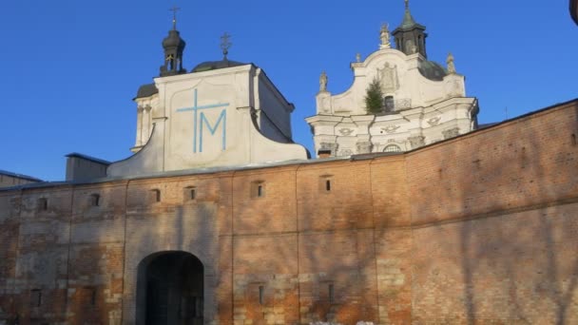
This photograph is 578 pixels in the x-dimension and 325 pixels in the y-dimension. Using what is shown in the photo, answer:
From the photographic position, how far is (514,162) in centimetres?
1530

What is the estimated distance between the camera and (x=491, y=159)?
15.8 m

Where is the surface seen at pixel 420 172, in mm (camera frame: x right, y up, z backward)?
(3684, -279, -17672)

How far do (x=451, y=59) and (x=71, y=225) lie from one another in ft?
81.3

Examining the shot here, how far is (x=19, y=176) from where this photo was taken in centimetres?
3503

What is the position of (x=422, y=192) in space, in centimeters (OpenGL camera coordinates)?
(371, -83, -1755)

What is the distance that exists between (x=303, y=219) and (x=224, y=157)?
661 centimetres

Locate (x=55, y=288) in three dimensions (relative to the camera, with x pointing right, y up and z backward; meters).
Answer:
(-7.71, -4.16, -20.88)

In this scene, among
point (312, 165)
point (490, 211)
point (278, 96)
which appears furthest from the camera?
point (278, 96)

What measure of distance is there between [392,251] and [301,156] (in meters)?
6.75

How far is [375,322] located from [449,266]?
262 cm

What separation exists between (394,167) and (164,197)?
7.50 m

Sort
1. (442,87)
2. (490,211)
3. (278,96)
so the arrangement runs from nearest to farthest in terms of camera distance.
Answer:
(490,211) → (278,96) → (442,87)

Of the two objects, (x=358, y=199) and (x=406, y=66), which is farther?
(x=406, y=66)

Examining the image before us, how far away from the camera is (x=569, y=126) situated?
47.0 ft

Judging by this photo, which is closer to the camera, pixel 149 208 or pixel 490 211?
pixel 490 211

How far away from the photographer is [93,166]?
30609 millimetres

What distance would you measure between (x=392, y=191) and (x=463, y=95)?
20020 millimetres

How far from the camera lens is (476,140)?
16.3 metres

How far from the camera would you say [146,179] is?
2083cm

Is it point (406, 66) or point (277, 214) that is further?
point (406, 66)

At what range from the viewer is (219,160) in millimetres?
24500

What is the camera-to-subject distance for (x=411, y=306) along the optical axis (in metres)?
17.0
